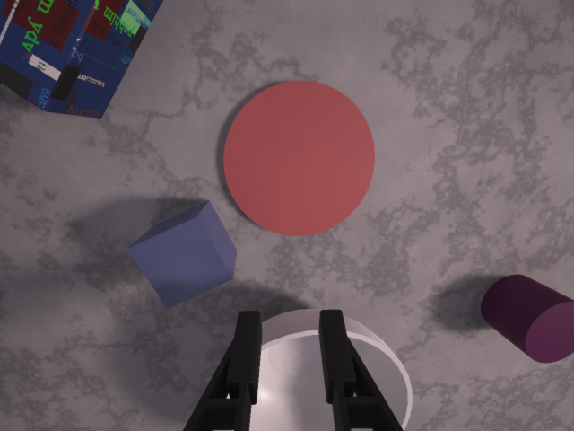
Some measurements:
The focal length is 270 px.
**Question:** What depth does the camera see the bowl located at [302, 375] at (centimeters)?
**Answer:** 21.7 centimeters

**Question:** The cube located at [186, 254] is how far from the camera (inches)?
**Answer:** 5.6 inches

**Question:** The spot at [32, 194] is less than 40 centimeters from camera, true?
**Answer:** Yes

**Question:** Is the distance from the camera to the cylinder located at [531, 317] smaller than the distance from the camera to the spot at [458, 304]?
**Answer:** Yes

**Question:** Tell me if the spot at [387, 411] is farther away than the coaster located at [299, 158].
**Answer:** No

